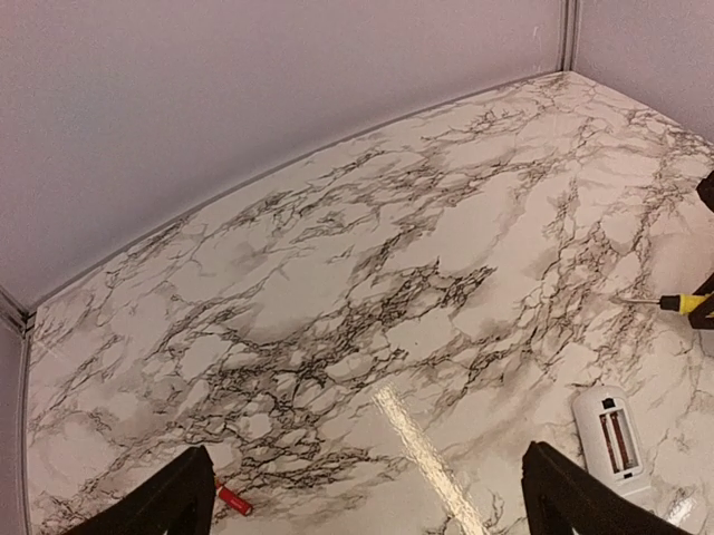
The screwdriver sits 25 centimetres from the camera.
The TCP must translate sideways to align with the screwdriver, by 28 centimetres right.
